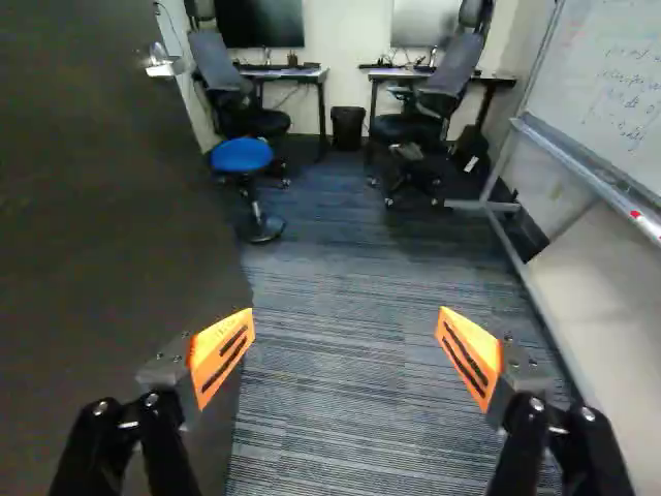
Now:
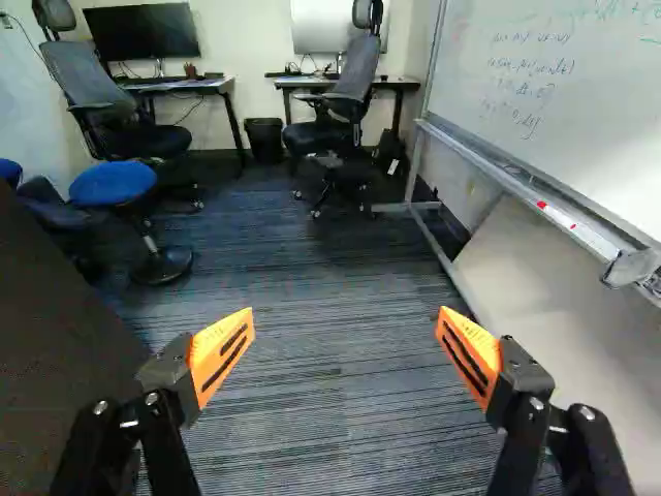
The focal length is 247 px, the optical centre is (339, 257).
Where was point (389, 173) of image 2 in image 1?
[466, 170]
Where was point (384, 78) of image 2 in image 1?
[478, 73]
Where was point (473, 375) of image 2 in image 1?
on the gripper
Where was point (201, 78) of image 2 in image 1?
[301, 67]
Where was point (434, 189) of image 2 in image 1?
[513, 191]
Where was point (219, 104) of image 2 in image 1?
[312, 92]
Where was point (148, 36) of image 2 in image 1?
[262, 27]
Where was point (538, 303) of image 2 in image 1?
[610, 313]
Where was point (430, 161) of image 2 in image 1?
[515, 162]
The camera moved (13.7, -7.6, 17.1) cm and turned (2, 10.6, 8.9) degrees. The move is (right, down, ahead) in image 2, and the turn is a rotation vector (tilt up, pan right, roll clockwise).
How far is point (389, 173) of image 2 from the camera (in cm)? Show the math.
In image 1: (466, 170)
Lens distortion: small
With the camera's turn undone = (466, 170) rotated by (-2, -10.6, -8.9) degrees = (399, 171)
Shift in x = 399 − 389 = 10 px
Pixels from centre = 399 − 339 = 60 px
Depth = (focal length × move right − pixels from centre × move ahead) / shift = (247 × 13.7 − 60 × 17.1) / 10 = (3383.9 − 1026) / 10 = 2357.9 / 10 = 235.8 cm
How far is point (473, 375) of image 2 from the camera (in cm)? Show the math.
In image 1: it moves with the camera, so can't triangulate
Estimated depth ≈ 13.5 cm
